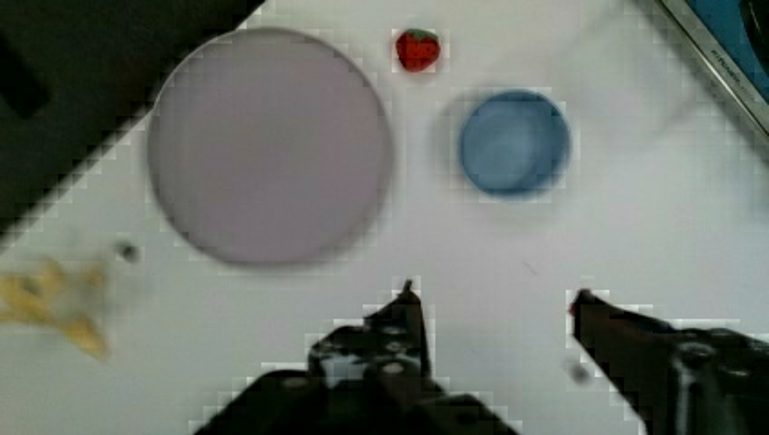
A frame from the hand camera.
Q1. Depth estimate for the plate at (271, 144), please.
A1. Looks like 0.576 meters.

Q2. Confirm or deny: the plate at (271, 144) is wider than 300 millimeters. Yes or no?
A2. no

